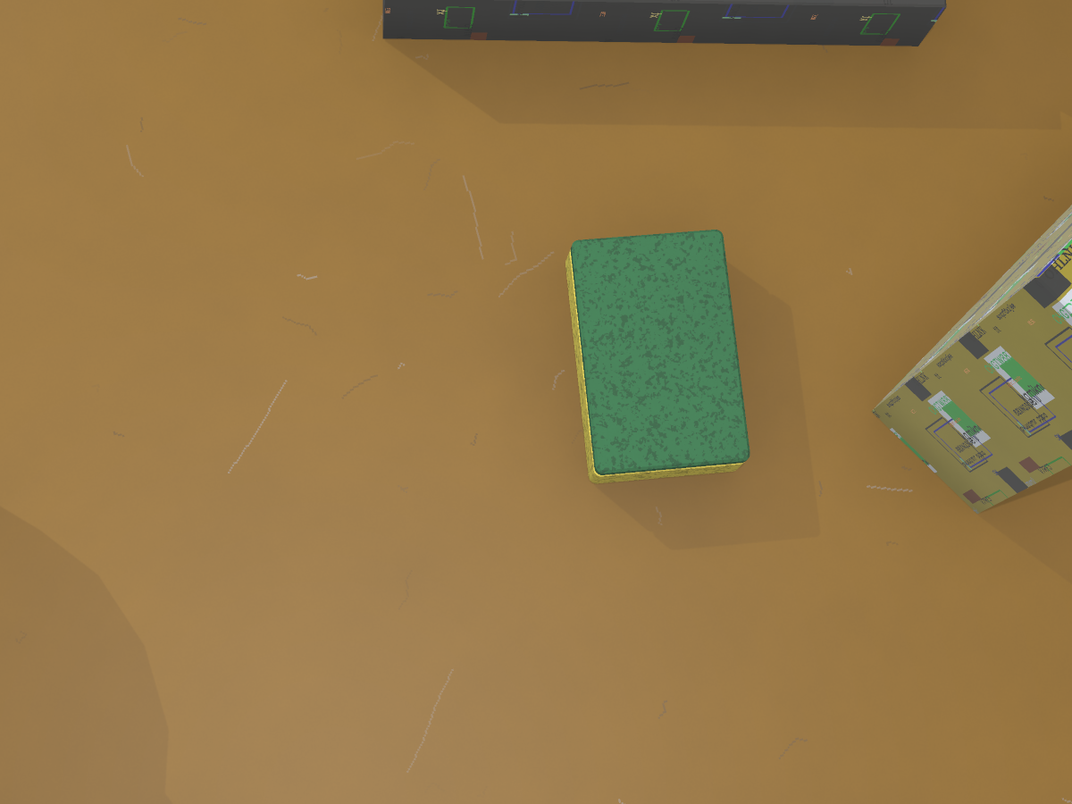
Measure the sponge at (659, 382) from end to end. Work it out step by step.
True size: about 9.2 cm
Opposite edges: (644, 235), (670, 476)
Size in pixels = sqrt((670 - 644)^2 + (476 - 235)^2) = 242 px
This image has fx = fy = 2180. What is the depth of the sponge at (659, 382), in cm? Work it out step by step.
Depth = focal length * true size / size in pixels = 2180 * 9.2 / 242 = 82.9 cm
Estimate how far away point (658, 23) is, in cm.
85.3
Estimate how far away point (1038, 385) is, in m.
0.708
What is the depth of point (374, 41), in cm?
86.4
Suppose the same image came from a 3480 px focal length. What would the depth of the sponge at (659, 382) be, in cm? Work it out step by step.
Depth = focal length * true size / size in pixels = 3480 * 9.2 / 242 = 132.3 cm
